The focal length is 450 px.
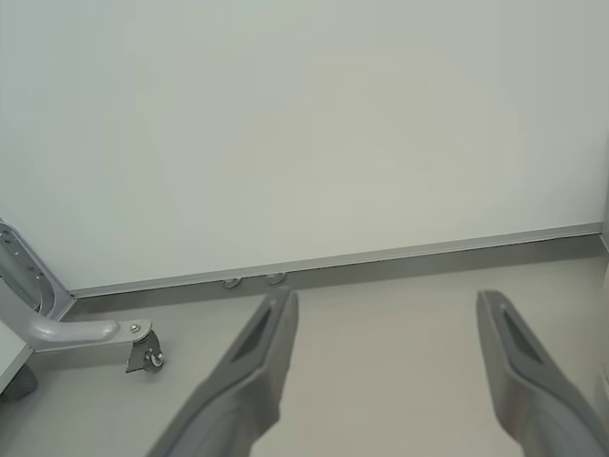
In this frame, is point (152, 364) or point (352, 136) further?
point (152, 364)

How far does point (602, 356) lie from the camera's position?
37.6 centimetres

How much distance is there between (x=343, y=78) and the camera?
1.838 feet

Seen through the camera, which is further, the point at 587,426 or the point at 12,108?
the point at 12,108

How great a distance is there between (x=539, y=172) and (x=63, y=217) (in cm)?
72.7

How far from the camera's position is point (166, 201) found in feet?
2.37

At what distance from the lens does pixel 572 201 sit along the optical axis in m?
0.58

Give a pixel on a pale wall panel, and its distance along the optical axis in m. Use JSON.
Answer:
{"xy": [298, 92], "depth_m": 0.583}

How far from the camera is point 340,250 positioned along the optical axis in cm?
71.1

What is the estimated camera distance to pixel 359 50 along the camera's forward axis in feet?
1.76

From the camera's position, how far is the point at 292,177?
25.72 inches

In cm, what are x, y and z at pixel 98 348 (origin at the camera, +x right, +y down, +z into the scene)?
(-36.5, 21.7, 84.9)

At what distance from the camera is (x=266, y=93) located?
0.59 m

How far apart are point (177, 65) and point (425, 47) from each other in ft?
0.99

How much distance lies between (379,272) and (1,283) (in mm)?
585

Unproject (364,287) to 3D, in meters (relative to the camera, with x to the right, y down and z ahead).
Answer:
(0.103, 0.100, 0.757)

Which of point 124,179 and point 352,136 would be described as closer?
point 352,136
